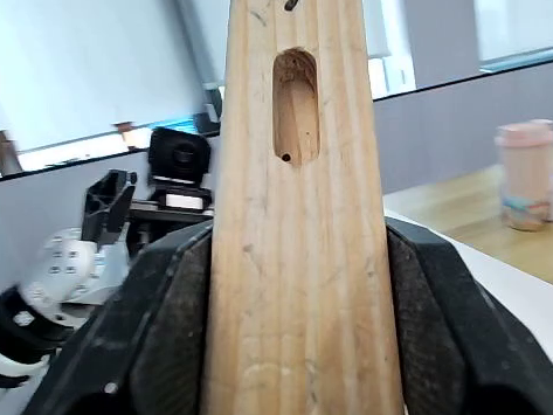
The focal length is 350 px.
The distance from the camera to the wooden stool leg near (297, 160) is 92 mm.
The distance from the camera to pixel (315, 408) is 67 mm.
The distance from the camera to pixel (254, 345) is 72 mm.
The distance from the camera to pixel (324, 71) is 96 mm.
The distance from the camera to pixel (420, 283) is 63 mm.
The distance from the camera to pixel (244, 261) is 78 mm.
